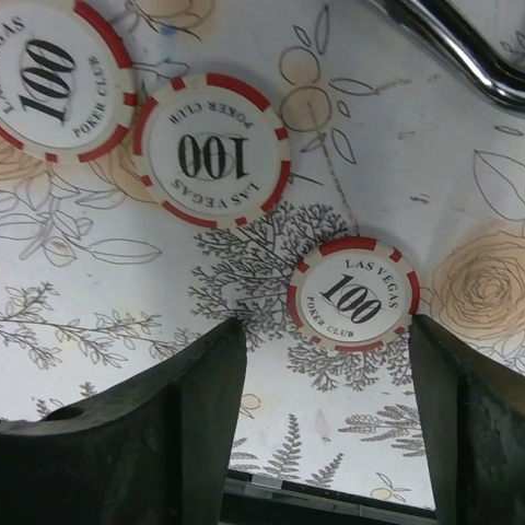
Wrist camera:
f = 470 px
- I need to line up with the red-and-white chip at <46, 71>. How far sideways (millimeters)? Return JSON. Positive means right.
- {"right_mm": -66}
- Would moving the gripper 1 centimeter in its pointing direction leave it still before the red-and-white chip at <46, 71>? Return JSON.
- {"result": true}
